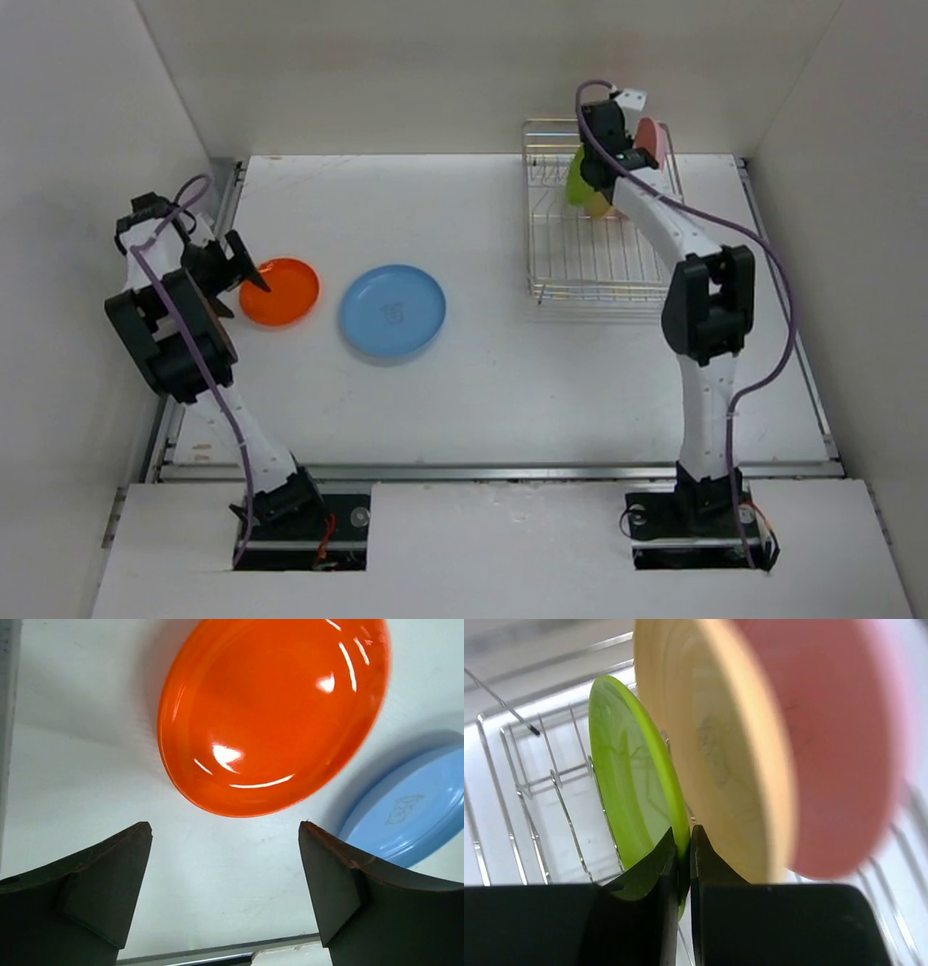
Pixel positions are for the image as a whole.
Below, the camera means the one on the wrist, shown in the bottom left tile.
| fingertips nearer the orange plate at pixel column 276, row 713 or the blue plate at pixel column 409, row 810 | The orange plate. |
